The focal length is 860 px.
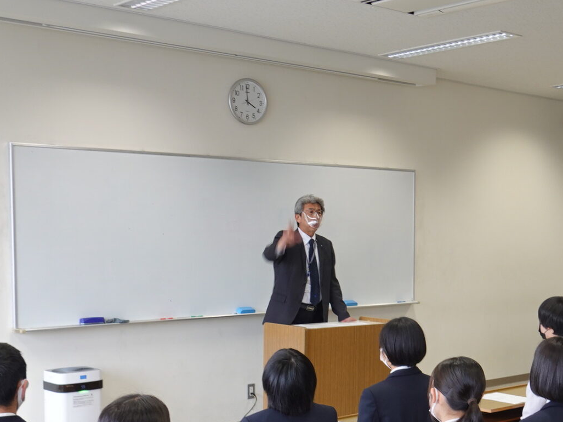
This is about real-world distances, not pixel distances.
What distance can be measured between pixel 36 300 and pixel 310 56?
110 inches

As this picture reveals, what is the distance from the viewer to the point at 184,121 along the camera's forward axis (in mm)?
6699

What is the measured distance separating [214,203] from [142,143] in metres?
0.70

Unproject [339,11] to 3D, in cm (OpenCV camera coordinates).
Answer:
(40, -132, 591)

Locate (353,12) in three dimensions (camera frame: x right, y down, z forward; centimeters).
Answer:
(50, -132, 593)

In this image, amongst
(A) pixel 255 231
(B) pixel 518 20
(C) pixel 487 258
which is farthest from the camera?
(C) pixel 487 258

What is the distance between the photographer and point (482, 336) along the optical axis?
28.0 feet

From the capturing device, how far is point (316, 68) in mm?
7245

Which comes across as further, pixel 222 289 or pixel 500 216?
pixel 500 216

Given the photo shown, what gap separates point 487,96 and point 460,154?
73cm

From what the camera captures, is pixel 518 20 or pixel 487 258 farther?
pixel 487 258

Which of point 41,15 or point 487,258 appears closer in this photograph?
point 41,15

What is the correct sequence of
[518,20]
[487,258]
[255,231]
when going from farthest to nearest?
1. [487,258]
2. [255,231]
3. [518,20]

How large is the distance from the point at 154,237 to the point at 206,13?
63.9 inches

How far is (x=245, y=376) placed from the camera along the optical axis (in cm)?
696

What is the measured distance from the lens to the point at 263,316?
698 centimetres

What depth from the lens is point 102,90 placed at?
20.9 feet

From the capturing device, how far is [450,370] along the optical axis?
286 cm

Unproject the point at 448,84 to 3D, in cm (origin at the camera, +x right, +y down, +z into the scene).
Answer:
(161, -122, 835)

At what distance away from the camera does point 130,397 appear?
2415 mm

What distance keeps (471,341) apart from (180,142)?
362 centimetres

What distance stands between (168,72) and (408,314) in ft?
10.1

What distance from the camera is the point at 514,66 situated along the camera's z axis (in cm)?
752
